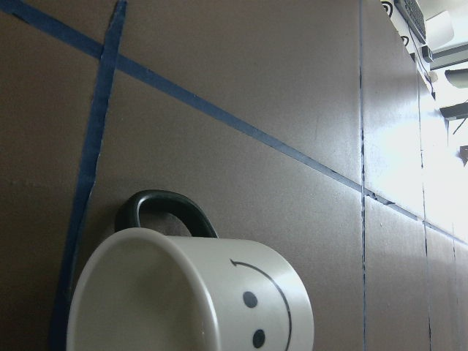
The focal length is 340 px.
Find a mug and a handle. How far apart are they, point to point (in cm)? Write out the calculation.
Mug: pixel (153, 290), depth ≈ 17.4 cm
Handle: pixel (171, 202), depth ≈ 21.3 cm
Difference across the image ≈ 4.2 cm
Depth difference = 21.3 − 17.4 = 3.9 cm
Total distance = √(difference across the image² + depth difference²) = √(4.2² + 3.9²) = 5.7 cm
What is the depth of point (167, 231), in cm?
21.8
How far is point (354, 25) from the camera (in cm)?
52.4
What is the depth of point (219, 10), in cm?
27.8
